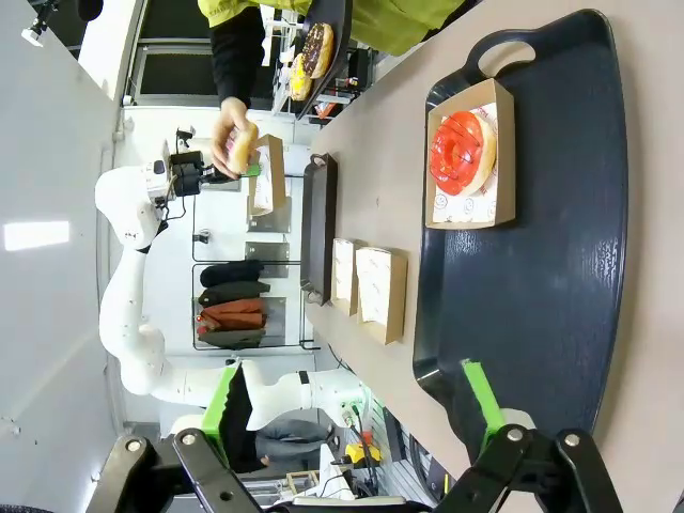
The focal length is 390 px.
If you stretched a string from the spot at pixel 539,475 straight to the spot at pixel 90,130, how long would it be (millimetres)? 3950 millimetres
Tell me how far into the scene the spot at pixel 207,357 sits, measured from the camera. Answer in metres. 4.230 metres
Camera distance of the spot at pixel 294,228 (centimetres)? 442.1 centimetres
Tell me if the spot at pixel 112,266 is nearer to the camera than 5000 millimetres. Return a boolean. true
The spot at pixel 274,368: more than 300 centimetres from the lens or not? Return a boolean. true
